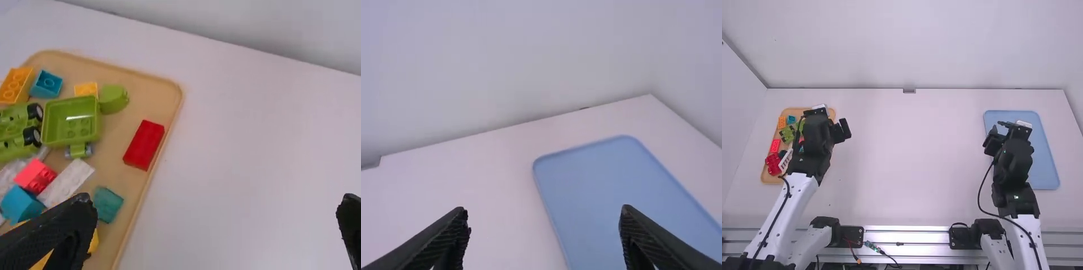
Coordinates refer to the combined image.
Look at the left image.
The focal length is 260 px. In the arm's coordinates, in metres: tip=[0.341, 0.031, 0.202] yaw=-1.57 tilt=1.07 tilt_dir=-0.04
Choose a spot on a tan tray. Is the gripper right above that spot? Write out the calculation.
Tan tray: at (140, 97)
Where the gripper would land: (199, 265)
Gap right in the image ≈ -0.100 m
Gap up in the image ≈ 0.228 m
Image right, in the arm's axes = (cos(yaw), sin(yaw)) = (cos(-1.57), sin(-1.57)) = (0.001, -1.000)
Image up, in the arm's axes = (-sin(yaw), cos(yaw)) = (1.000, 0.001)
Move = gap right * image right + gap up * image up = -0.100 * (0.001, -1.000) + 0.228 * (1.000, 0.001) = (0.228, 0.100) m
New position = tip + move = (0.341, 0.031) + (0.228, 0.100) = (0.569, 0.131) m
Length of the move = sqrt(0.228^2 + 0.100^2) = 0.249 m
Lined up (within 0.02 m)? 0.249 >= 0.02, so no
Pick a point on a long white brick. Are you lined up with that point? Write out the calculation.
Long white brick: at (66, 183)
Where the gripper would land: (199, 265)
Gap right in the image ≈ -0.167 m
Gap up in the image ≈ 0.086 m
Image right, in the arm's axes = (cos(yaw), sin(yaw)) = (cos(-1.57), sin(-1.57)) = (0.001, -1.000)
Image up, in the arm's axes = (-sin(yaw), cos(yaw)) = (1.000, 0.001)
Move = gap right * image right + gap up * image up = -0.167 * (0.001, -1.000) + 0.086 * (1.000, 0.001) = (0.086, 0.167) m
New position = tip + move = (0.341, 0.031) + (0.086, 0.167) = (0.427, 0.198) m
Length of the move = sqrt(0.086^2 + 0.167^2) = 0.188 m
Lined up (within 0.02 m)? 0.188 >= 0.02, so no
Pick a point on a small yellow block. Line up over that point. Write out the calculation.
Small yellow block: at (86, 88)
Where the gripper would land: (199, 265)
Gap right in the image ≈ -0.176 m
Gap up in the image ≈ 0.224 m
Image right, in the arm's axes = (cos(yaw), sin(yaw)) = (cos(-1.57), sin(-1.57)) = (0.001, -1.000)
Image up, in the arm's axes = (-sin(yaw), cos(yaw)) = (1.000, 0.001)
Move = gap right * image right + gap up * image up = -0.176 * (0.001, -1.000) + 0.224 * (1.000, 0.001) = (0.224, 0.176) m
New position = tip + move = (0.341, 0.031) + (0.224, 0.176) = (0.565, 0.207) m
Length of the move = sqrt(0.224^2 + 0.176^2) = 0.285 m
Lined up before the move (within 0.02 m)? 0.285 >= 0.02, so no
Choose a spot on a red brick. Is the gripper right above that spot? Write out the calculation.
Red brick: at (144, 145)
Where the gripper would land: (199, 265)
Gap right in the image ≈ -0.078 m
Gap up in the image ≈ 0.137 m
Image right, in the arm's axes = (cos(yaw), sin(yaw)) = (cos(-1.57), sin(-1.57)) = (0.001, -1.000)
Image up, in the arm's axes = (-sin(yaw), cos(yaw)) = (1.000, 0.001)
Move = gap right * image right + gap up * image up = -0.078 * (0.001, -1.000) + 0.137 * (1.000, 0.001) = (0.137, 0.078) m
New position = tip + move = (0.341, 0.031) + (0.137, 0.078) = (0.478, 0.109) m
Length of the move = sqrt(0.137^2 + 0.078^2) = 0.158 m
Lined up (within 0.02 m)? 0.158 >= 0.02, so no
